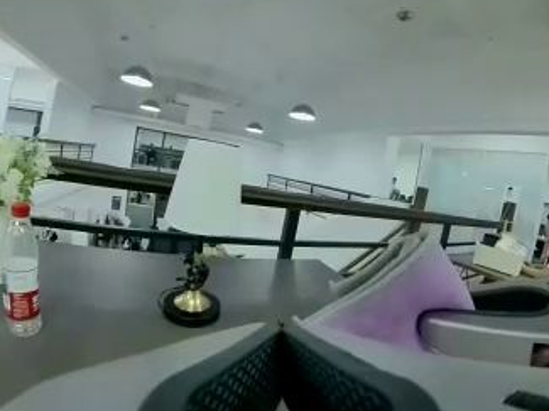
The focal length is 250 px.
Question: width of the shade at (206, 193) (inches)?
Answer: 5.2

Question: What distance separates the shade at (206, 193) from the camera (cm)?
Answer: 46.2

